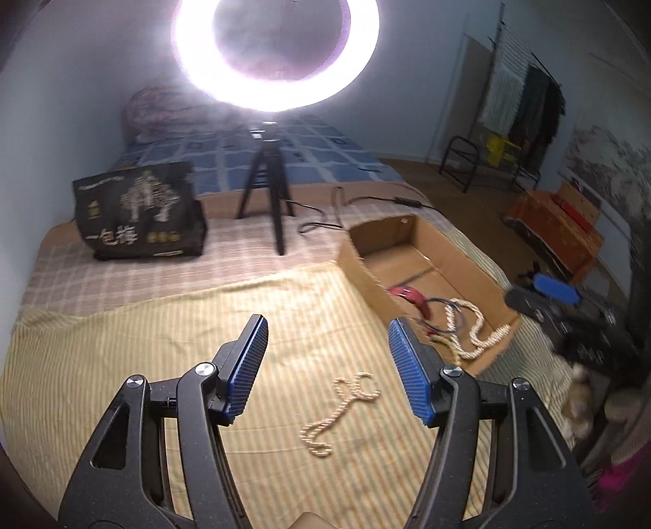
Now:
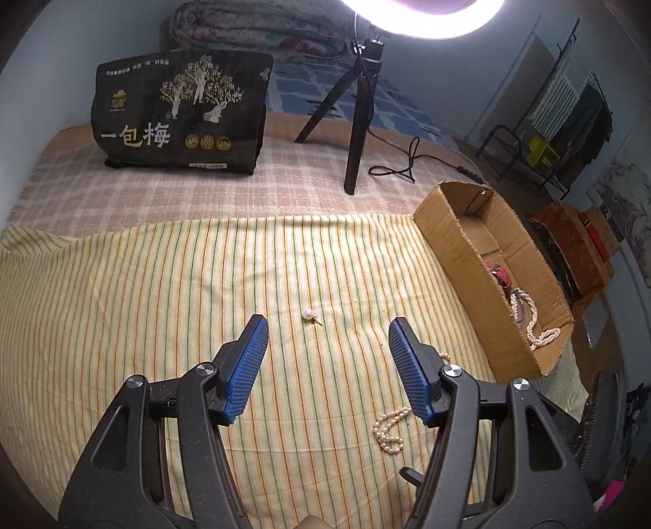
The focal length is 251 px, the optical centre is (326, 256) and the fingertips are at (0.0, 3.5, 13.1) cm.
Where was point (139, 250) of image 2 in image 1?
[127, 322]
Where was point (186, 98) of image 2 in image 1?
[140, 205]
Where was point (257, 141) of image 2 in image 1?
[201, 228]
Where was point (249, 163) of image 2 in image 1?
[196, 247]
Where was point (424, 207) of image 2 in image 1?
[341, 252]
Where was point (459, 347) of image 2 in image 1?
[382, 366]
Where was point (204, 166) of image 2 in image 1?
[165, 254]
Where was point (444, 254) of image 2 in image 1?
[362, 288]
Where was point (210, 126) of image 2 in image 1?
[162, 224]
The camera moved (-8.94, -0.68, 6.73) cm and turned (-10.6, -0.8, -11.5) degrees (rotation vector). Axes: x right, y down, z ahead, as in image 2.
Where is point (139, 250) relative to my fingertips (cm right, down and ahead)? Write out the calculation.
Match in image 1: (127, 322)
Lens distortion: too large to triangulate
Estimated depth ≈ 18.7 cm
Right of the camera ≈ -17.5 cm
Down from the camera ≈ -0.6 cm
Offset = (right, down, depth) - fingertips = (-17.5, -0.6, 18.7) - (0.0, 3.5, 13.1) = (-17.5, -4.1, 5.6) cm
Is that point where the fingertips would close? no
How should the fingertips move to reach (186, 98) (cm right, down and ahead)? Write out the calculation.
Match in image 1: (140, 205)
Lens distortion: too large to triangulate
Estimated depth ≈ 19.9 cm
Right of the camera ≈ -15.1 cm
Down from the camera ≈ -17.1 cm
Offset = (right, down, depth) - fingertips = (-15.1, -17.1, 19.9) - (0.0, 3.5, 13.1) = (-15.1, -20.6, 6.8) cm
Is that point where the fingertips would close? no
